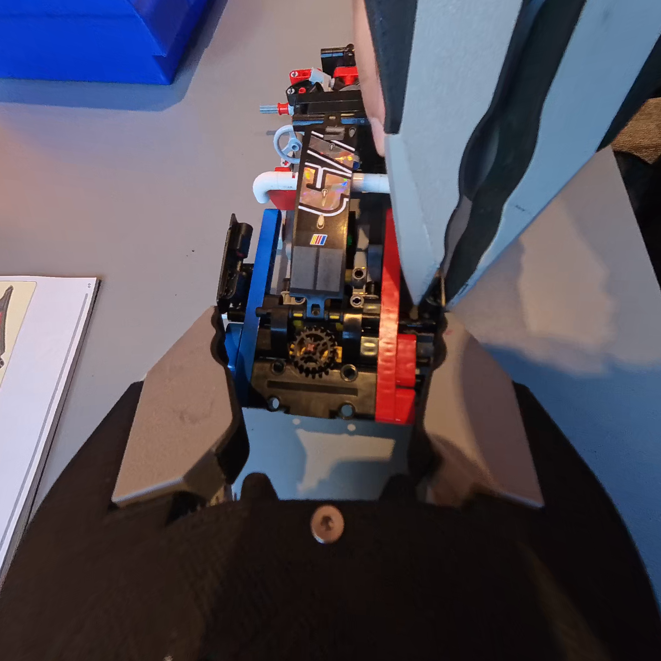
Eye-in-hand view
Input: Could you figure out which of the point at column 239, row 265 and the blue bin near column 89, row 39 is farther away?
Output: The blue bin near column 89, row 39 is farther.
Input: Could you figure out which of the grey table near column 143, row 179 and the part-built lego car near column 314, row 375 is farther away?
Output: The grey table is farther.
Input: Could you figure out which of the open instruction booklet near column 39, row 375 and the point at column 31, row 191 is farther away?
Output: The point at column 31, row 191 is farther.
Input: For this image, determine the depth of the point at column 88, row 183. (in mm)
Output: 233 millimetres from the camera.
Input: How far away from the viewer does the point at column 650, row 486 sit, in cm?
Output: Its depth is about 13.6 centimetres.
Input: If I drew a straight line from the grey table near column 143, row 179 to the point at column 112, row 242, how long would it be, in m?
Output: Roughly 0.059 metres.
